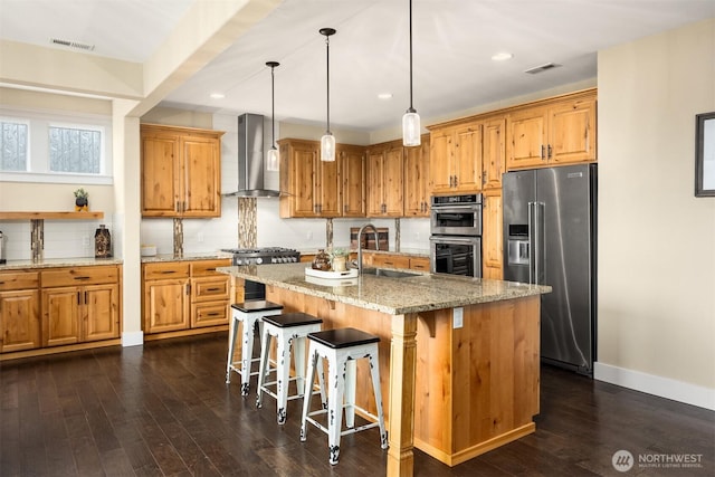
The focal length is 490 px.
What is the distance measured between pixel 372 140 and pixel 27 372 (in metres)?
5.42

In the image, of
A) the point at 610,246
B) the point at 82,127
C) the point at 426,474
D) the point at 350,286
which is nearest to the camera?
the point at 426,474

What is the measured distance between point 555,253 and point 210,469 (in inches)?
128

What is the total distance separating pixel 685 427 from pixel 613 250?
139 centimetres

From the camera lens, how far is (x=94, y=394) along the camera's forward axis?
374 cm

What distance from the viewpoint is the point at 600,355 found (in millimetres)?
4078

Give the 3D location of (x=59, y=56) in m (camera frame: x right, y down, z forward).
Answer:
(-2.46, -1.51, 4.04)

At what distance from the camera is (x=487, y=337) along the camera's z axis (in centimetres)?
282

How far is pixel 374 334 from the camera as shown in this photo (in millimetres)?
3166

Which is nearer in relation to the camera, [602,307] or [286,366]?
[286,366]

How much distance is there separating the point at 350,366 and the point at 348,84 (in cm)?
299

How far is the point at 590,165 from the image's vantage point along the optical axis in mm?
4094

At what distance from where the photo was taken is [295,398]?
3467 mm

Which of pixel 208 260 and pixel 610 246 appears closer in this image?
pixel 610 246

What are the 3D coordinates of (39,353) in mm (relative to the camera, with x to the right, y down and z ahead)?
(-3155, 1142, 4848)

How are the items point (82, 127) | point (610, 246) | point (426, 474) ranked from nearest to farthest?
point (426, 474) < point (610, 246) < point (82, 127)

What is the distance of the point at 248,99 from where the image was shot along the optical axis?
5.65 m

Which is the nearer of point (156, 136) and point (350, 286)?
point (350, 286)

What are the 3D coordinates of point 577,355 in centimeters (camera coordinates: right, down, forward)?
(189, 101, 420)

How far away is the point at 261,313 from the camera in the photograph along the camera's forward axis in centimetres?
376

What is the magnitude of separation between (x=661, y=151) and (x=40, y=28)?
185 inches

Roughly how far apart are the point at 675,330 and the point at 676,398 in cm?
50

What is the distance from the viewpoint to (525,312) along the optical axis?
10.0ft
